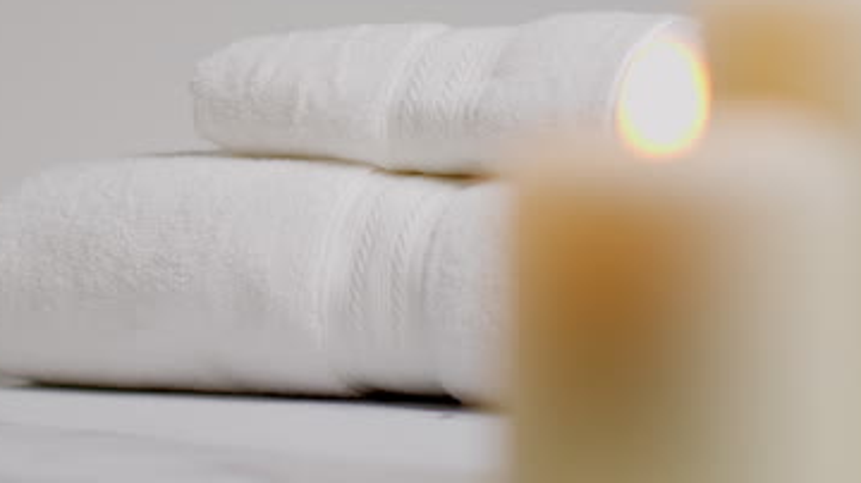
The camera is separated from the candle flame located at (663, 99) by 50.4cm.
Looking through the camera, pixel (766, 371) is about 48.9cm away.
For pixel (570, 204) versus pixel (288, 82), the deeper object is pixel (288, 82).
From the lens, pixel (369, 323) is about 89.2cm away.
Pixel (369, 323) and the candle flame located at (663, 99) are 39.9cm apart.
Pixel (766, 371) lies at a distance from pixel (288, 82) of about 48.3cm.
